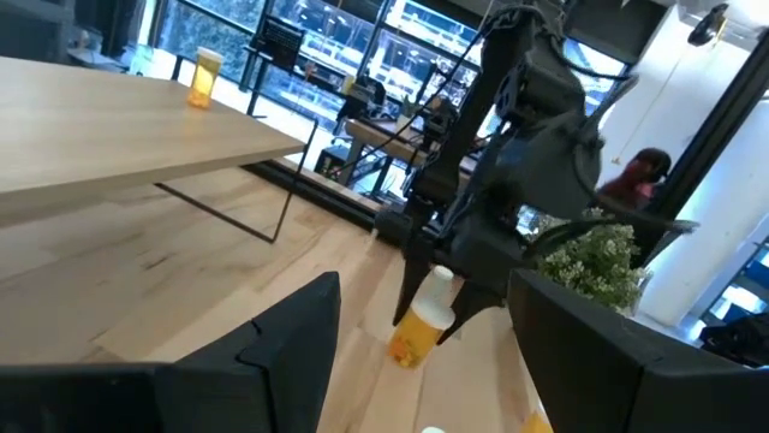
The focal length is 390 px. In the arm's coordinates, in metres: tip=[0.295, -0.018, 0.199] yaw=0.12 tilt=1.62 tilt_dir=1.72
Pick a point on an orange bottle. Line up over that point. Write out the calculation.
Orange bottle: at (419, 324)
Spot straight below the gripper: below the image
Offset right in the image ≈ 0.082 m
Offset up in the image ≈ 0.226 m
Image right, in the arm's axes = (cos(yaw), sin(yaw)) = (cos(0.12), sin(0.12)) = (0.993, 0.120)
Image up, in the arm's axes = (-sin(yaw), cos(yaw)) = (-0.120, 0.993)
Move = offset right × image right + offset up × image up = 0.082 × (0.993, 0.120) + 0.226 × (-0.120, 0.993) = (0.054, 0.234) m
New position = tip + move = (0.295, -0.018) + (0.054, 0.234) = (0.349, 0.216) m
Distance to move = √(0.054² + 0.234²) = 0.240 m
Lined up before the move (within 0.02 m)? 0.240 ≥ 0.02, so no
